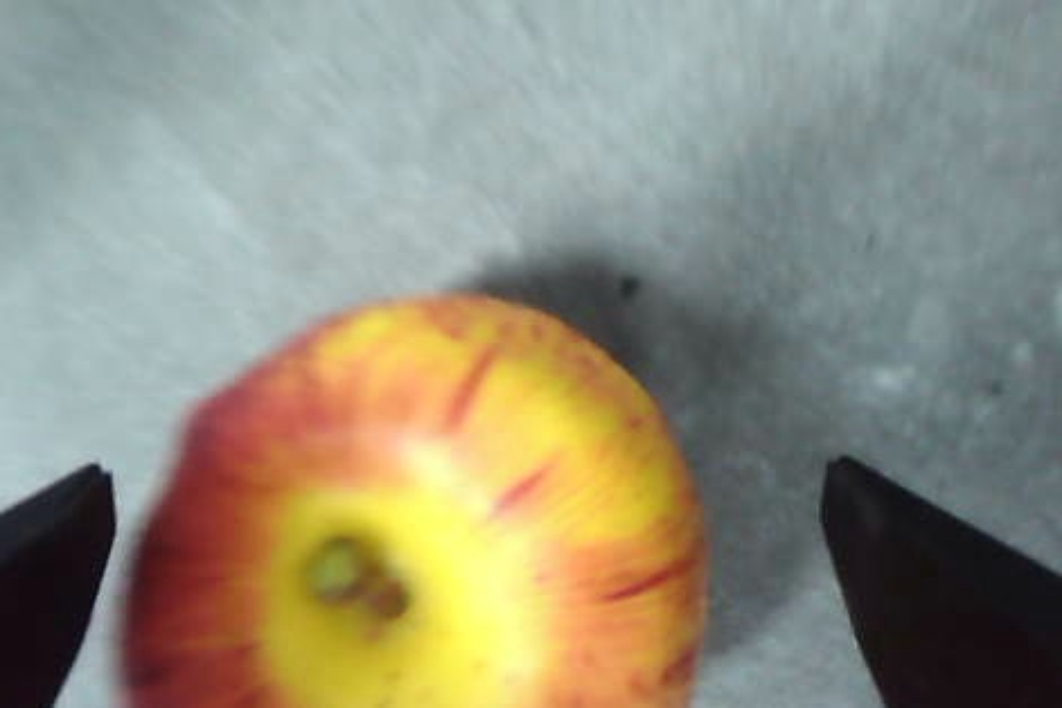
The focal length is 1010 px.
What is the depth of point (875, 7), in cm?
16.6
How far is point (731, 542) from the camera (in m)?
0.159
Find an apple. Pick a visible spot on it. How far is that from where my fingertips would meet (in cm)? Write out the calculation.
Where the fingertips would meet: at (476, 493), depth ≈ 12.3 cm
Apple: at (418, 558), depth ≈ 10.3 cm
Forward = object depth − fingertip depth = 10.3 − 12.3 = -2.0 cm
Right of the fingertips ≈ -0.6 cm
Down from the fingertips ≈ 0.2 cm
Total distance = √(forward² + right² + down²) = √((-2.0)² + (-0.6)² + 0.2²) = 2.1 cm
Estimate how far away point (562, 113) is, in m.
0.171
